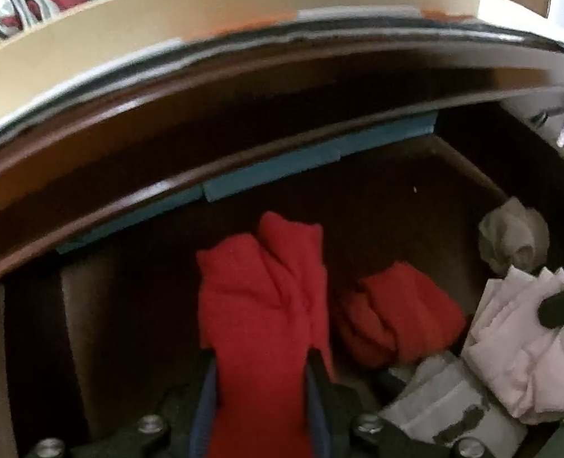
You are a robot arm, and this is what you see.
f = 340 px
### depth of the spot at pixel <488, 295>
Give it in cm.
17

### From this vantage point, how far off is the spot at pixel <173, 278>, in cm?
23

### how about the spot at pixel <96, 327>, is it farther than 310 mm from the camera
No.

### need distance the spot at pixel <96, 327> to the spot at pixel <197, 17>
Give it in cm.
20

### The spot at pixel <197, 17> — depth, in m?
0.11

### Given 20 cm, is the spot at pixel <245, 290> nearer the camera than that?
Yes.

